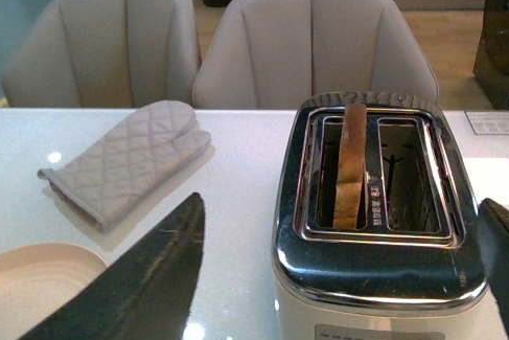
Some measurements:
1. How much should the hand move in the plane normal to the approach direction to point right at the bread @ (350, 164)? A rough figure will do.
1 inch right, 5 inches down
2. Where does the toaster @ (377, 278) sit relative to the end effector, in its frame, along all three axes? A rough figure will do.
1 inch right, 6 inches down, 4 inches forward
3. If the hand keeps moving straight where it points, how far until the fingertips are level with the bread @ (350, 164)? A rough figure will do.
7 inches
